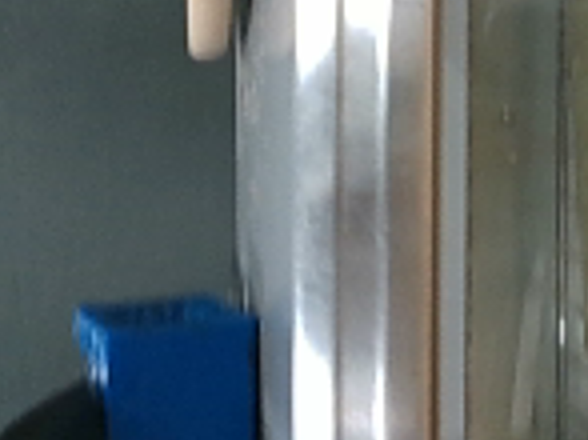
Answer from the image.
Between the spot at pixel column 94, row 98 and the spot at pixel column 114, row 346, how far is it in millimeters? 281 millimeters
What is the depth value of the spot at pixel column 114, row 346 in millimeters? 310 millimeters
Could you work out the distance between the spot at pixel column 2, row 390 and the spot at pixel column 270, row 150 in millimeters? 386 millimeters
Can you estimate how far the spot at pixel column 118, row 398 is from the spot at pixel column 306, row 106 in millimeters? 153 millimeters
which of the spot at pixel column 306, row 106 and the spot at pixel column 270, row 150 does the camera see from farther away the spot at pixel column 270, row 150
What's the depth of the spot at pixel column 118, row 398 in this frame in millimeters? 312 millimeters
